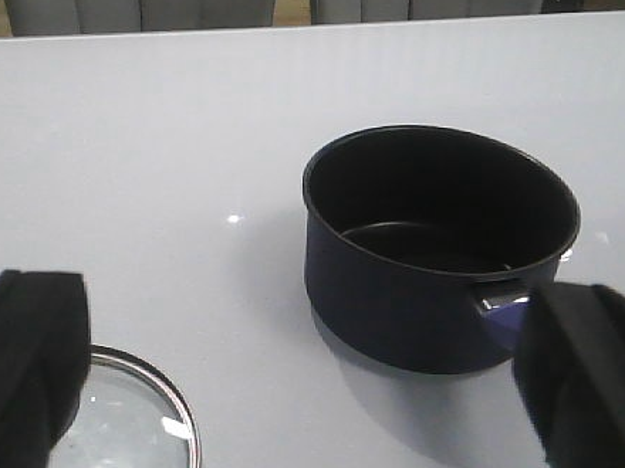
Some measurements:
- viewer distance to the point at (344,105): 28.5in
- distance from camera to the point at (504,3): 52.6in
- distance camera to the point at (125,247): 20.3in
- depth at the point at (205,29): 50.5in
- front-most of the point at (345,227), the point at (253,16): The point at (345,227)
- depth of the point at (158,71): 30.3in
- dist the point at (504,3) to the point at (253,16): 19.5in
